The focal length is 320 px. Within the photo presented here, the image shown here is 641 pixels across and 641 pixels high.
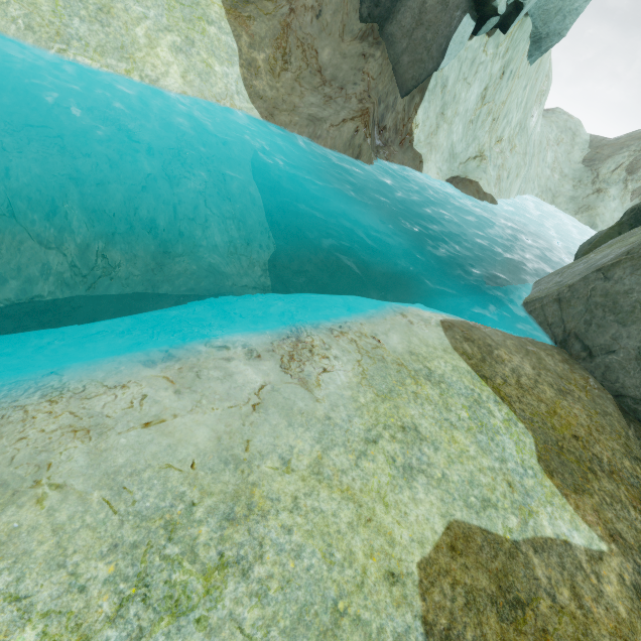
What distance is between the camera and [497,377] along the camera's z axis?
7.67 meters

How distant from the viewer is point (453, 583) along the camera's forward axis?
412 cm

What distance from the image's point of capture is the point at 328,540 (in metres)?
3.89

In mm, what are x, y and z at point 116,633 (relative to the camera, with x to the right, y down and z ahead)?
(-1750, 2681, 2755)

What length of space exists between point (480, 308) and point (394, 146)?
445 inches

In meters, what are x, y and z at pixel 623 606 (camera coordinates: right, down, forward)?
(4.55, 4.29, 4.83)

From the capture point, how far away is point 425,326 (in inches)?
324

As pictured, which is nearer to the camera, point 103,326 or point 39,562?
point 39,562

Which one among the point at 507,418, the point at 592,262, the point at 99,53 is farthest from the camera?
the point at 99,53

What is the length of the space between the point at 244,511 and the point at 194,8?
64.5ft

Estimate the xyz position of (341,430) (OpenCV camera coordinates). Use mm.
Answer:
(319, 1716, 5011)

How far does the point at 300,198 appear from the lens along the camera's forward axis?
16.6 m

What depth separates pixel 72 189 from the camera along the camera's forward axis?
11.2 m

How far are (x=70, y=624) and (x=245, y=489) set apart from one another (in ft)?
5.82

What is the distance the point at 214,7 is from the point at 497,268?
25.1 m

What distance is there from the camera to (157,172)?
1231 cm

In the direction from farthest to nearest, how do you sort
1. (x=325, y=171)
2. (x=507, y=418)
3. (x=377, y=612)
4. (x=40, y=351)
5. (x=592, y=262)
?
1. (x=325, y=171)
2. (x=592, y=262)
3. (x=507, y=418)
4. (x=40, y=351)
5. (x=377, y=612)

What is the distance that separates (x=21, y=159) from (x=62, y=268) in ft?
11.7

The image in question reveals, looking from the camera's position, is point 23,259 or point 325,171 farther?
point 325,171

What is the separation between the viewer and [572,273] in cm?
1142

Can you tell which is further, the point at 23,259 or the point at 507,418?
the point at 23,259

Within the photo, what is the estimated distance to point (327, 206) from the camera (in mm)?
17347

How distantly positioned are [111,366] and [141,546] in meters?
2.52
